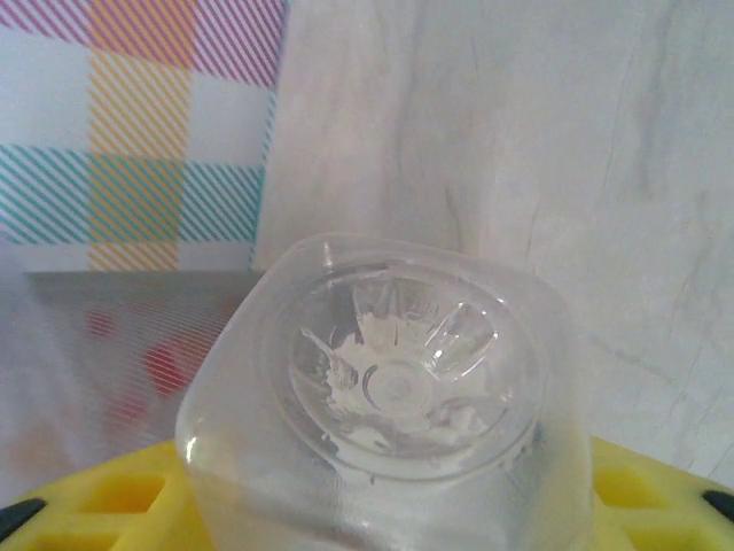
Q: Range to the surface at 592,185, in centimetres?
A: 24.9
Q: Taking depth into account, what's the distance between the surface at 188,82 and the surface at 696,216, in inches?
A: 16.9
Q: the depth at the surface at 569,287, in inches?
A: 10.4
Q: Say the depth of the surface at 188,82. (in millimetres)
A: 436
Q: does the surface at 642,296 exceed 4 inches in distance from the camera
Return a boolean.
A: true
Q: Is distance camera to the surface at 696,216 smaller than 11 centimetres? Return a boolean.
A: false
